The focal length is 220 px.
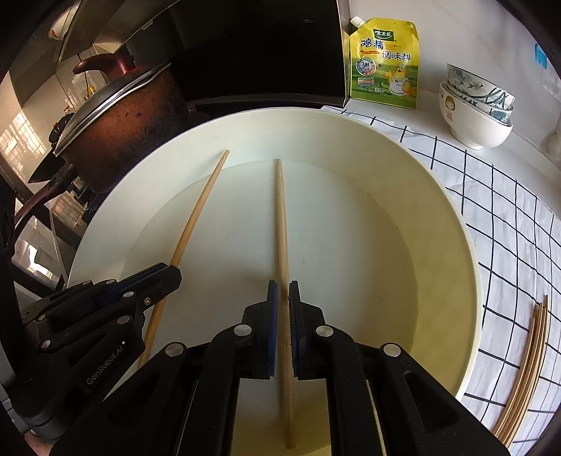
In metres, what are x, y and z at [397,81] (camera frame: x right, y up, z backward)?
(0.198, 0.268, -0.253)

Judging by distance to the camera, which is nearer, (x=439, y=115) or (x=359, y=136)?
(x=359, y=136)

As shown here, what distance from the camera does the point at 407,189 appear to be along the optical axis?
0.407ft

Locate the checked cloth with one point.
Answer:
(508,228)

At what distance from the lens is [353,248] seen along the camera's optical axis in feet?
0.485

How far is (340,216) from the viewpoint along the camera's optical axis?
0.534ft

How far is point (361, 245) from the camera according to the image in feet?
0.485

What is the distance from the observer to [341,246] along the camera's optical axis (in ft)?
0.494

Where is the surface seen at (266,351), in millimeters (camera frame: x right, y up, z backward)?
(-5, -39, -68)

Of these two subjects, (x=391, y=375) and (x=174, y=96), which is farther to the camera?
(x=174, y=96)

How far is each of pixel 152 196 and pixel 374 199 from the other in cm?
21.6

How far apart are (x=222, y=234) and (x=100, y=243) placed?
0.418 feet

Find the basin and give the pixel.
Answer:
(470, 253)

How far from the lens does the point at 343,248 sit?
15.0cm

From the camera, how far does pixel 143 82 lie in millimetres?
136

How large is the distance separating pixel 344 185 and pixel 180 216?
0.157m

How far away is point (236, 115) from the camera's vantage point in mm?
172

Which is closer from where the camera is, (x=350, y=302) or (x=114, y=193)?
(x=350, y=302)

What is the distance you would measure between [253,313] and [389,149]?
131 millimetres
